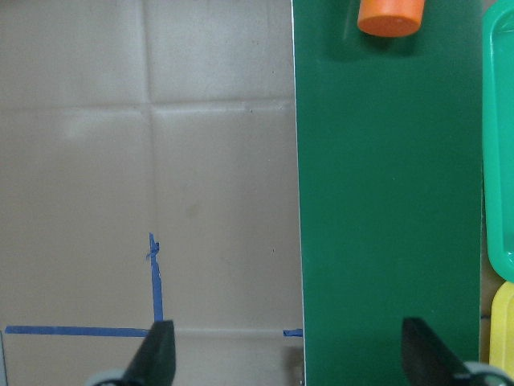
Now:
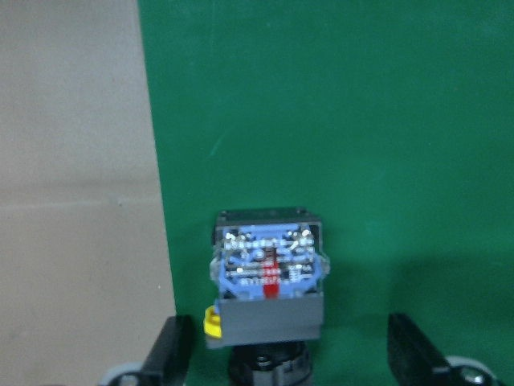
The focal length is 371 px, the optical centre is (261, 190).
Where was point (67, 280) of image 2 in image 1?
[215, 152]
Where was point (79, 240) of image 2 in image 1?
[224, 129]
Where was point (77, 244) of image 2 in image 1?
[223, 131]
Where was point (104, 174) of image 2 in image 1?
[241, 91]
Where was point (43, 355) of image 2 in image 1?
[196, 198]
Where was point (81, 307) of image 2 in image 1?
[221, 169]
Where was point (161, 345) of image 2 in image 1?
on the gripper
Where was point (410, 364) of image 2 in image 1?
on the gripper
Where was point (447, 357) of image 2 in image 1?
on the gripper
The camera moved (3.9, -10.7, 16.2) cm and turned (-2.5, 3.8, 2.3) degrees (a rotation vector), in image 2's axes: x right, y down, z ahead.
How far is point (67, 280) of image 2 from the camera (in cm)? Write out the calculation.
Match in image 1: (215, 152)
Lens distortion: small
With the camera's turn undone = (215, 152) rotated by (2.5, -3.8, -2.3) degrees = (188, 137)
Shift in y = 137 - 280 = -143 px
Pixels from centre = 137 - 190 = -53 px
Depth = (focal length × move down - pixels from centre × move ahead) / shift = (371 × (-10.7) - (-53) × 16.2) / (-143) = (-3969.7 - (-858.6)) / (-143) = -3111.1 / (-143) = 21.8 cm
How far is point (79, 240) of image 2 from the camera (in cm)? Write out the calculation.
Match in image 1: (224, 129)
Lens distortion: small
With the camera's turn undone = (224, 129) rotated by (2.5, -3.8, -2.3) degrees = (196, 114)
Shift in y = 114 - 240 = -126 px
Pixels from centre = 114 - 190 = -76 px
Depth = (focal length × move down - pixels from centre × move ahead) / shift = (371 × (-10.7) - (-76) × 16.2) / (-126) = (-3969.7 - (-1231.2)) / (-126) = -2738.5 / (-126) = 21.7 cm
